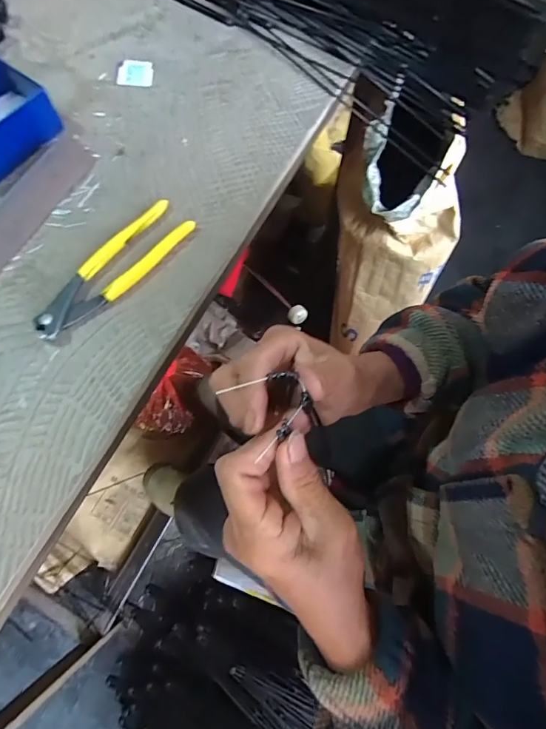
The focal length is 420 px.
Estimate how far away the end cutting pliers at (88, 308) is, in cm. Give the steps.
Edge pixels: (34, 327), (168, 207)
True size across the line of sight ≈ 16.0 cm
Size in the image = √((168 - 34)² + (327 - 207)²) = 180 px
Depth = focal length × true size / size in the image = 420 × 16.0 / 180 = 37.3 cm
